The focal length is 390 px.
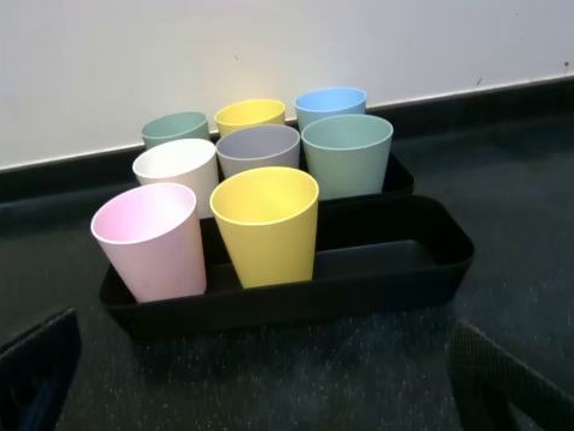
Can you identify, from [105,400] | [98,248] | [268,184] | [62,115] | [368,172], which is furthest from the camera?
[62,115]

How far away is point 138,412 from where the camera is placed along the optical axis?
0.755ft

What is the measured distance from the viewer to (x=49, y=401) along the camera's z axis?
84 mm

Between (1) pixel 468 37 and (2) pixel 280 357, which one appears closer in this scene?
(2) pixel 280 357

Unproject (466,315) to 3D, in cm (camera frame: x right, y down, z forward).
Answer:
(12.0, 6.7, 27.6)

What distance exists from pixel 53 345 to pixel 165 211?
21.1 centimetres

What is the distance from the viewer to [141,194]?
0.283m

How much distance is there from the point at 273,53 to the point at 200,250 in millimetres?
259

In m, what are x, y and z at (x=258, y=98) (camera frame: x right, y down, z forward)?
(-0.034, -0.137, 0.456)

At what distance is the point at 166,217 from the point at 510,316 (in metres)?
0.249

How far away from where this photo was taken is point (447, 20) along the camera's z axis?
0.450 m

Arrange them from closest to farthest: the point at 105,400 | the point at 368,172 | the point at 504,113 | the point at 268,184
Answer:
the point at 105,400
the point at 268,184
the point at 368,172
the point at 504,113

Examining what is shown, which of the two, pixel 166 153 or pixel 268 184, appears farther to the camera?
pixel 166 153

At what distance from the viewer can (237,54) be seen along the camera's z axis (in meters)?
0.429

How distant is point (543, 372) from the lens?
0.067 m

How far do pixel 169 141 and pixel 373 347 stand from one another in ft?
0.816

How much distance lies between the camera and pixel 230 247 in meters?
0.262

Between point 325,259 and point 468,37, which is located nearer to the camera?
point 325,259

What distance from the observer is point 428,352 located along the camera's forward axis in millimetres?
253

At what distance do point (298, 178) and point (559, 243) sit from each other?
0.215m

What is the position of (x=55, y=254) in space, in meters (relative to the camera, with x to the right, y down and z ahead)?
(-0.239, 0.040, 0.375)

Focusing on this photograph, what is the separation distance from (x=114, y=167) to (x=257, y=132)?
8.54 inches

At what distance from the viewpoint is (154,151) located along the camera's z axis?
13.64 inches
